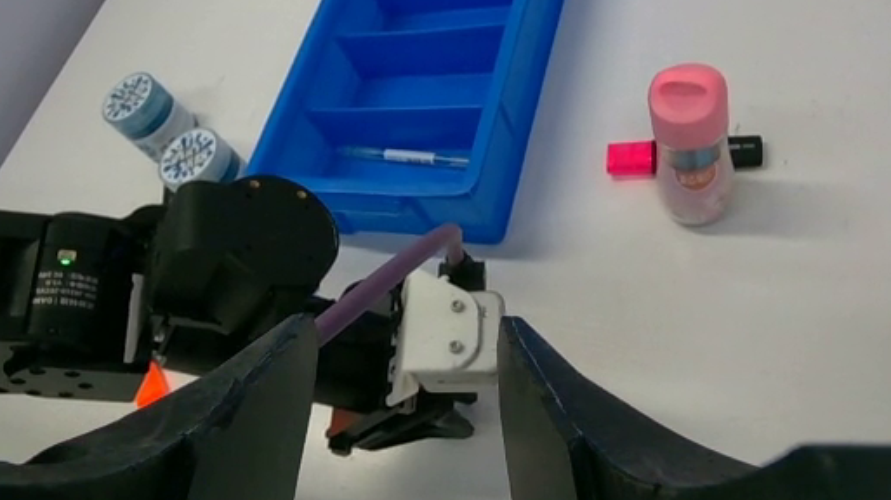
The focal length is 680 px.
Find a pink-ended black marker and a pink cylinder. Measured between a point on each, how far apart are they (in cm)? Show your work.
Pink-ended black marker: at (629, 157), depth ≈ 49.7 cm
Pink cylinder: at (686, 99), depth ≈ 37.3 cm
Difference across the image ≈ 1.6 cm
Depth difference = 49.7 − 37.3 = 12.4 cm
Straight-line distance = √(difference across the image² + depth difference²) = √(1.6² + 12.4²) = 12.5 cm
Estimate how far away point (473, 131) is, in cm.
54.0
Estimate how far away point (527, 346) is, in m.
0.119
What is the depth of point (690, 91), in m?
0.371
